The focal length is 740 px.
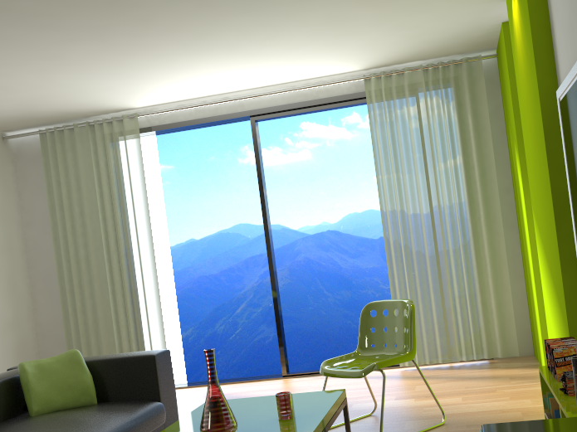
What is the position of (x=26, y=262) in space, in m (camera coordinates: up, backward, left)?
(-0.46, -7.29, 2.55)

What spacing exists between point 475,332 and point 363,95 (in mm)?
2292

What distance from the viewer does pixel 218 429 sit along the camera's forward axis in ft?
10.4

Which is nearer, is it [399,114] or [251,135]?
[399,114]

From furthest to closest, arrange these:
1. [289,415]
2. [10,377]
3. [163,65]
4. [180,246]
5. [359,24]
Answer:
[180,246] → [163,65] → [359,24] → [10,377] → [289,415]

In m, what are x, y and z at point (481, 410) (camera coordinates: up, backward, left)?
(-1.22, -4.51, -1.21)

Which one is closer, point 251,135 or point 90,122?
point 90,122

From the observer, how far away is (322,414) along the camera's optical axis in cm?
345

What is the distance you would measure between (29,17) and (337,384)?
3591 millimetres

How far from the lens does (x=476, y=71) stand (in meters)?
6.24

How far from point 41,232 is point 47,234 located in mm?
63

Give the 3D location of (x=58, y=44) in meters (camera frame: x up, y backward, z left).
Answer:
(1.09, -4.83, 1.46)

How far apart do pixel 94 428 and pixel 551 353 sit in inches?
91.0

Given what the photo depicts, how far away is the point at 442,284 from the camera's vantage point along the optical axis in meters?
6.26

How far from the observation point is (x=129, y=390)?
14.8 feet

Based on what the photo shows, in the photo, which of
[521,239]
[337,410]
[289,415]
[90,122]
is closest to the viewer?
[289,415]

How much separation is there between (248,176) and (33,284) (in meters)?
6.17

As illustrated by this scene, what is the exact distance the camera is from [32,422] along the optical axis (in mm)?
4031

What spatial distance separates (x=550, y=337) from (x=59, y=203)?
465 centimetres

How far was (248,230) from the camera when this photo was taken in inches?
511

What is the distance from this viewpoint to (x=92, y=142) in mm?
7053

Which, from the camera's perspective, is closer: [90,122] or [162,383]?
[162,383]

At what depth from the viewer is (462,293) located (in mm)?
6224
